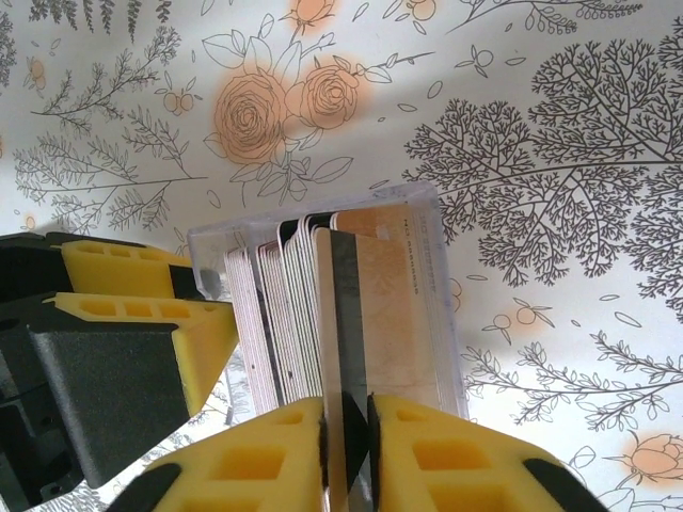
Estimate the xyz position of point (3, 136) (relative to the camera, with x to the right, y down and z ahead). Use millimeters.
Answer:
(-220, -77, 265)

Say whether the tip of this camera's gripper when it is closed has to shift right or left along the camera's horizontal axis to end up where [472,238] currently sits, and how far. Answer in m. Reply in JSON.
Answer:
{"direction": "right", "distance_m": 0.049}

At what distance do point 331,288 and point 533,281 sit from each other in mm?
97

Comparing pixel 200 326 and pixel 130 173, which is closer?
pixel 200 326

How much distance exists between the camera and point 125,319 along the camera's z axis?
5.03 inches

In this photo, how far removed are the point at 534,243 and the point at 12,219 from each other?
0.317 m

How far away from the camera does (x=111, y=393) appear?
123 millimetres

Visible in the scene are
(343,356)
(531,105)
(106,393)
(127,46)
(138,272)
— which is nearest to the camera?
(343,356)

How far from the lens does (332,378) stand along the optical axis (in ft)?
0.285

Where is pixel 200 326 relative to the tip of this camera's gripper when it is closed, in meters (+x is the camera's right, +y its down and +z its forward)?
(-0.050, -0.012, 0.046)

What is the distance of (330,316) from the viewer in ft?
0.300

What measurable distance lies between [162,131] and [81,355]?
137 millimetres

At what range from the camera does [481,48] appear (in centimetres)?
15.1

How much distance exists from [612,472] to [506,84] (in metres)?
0.150

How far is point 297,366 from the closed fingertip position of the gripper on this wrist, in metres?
0.036

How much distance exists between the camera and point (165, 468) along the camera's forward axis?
62mm

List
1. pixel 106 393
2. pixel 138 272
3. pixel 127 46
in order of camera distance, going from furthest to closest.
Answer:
pixel 127 46
pixel 138 272
pixel 106 393

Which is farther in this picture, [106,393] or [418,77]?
[418,77]

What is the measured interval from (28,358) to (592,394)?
7.33 inches

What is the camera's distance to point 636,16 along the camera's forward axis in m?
0.133

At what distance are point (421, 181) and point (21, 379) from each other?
145 mm

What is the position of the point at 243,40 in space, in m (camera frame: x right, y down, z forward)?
(-0.046, -0.098, 0.189)

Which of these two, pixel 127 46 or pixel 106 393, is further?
pixel 127 46

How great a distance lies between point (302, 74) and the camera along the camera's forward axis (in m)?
0.180

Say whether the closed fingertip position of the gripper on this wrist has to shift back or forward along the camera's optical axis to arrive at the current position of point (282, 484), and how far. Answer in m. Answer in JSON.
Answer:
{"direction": "back", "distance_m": 0.035}

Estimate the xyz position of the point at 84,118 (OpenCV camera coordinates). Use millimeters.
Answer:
(-148, -78, 235)

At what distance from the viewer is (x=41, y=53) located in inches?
9.48
